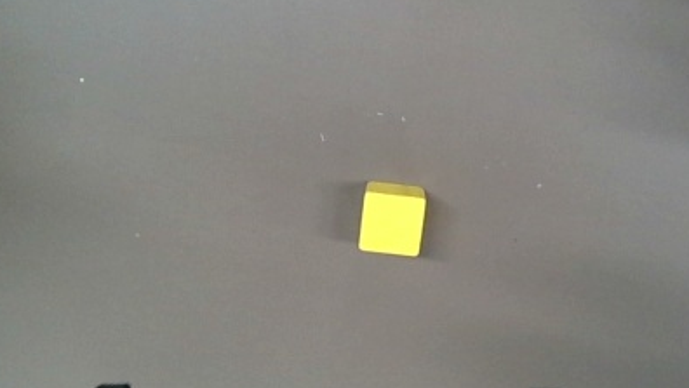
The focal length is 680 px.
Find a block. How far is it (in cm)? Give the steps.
Location: (395, 220)
Endpoints: (360, 215), (424, 223)
Span in the image = √((424 − 360)² + (223 − 215)²) = 64 px
Actual span ≈ 5.3 cm
Depth = focal length × actual span / span in the image = 680 × 5.3 / 64 = 56.3 cm
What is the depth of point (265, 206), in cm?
60.4
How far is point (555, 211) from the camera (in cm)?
58.6
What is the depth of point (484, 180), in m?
0.59
